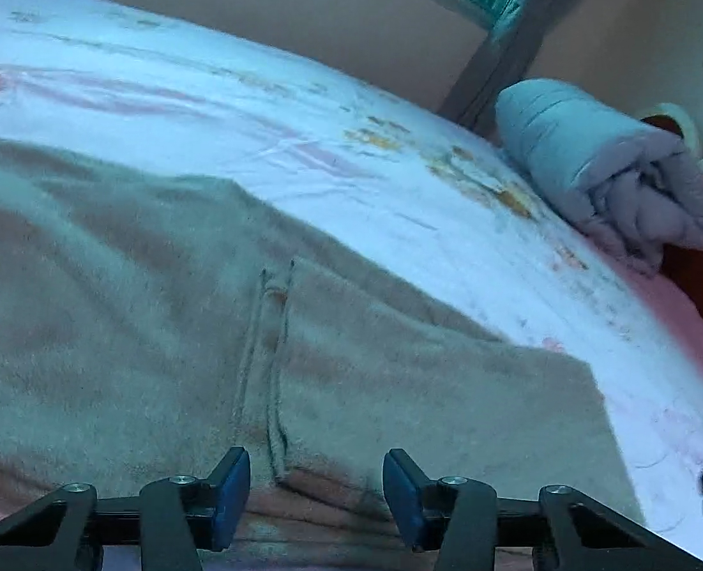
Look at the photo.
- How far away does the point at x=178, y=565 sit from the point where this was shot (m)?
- 0.065 m
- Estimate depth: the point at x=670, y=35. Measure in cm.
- 132.5 cm
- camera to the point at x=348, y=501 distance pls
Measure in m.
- 0.165 m
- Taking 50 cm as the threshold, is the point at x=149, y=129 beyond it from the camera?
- no
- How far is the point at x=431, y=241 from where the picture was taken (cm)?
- 47.4 cm
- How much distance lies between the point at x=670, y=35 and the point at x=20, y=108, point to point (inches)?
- 77.6 in
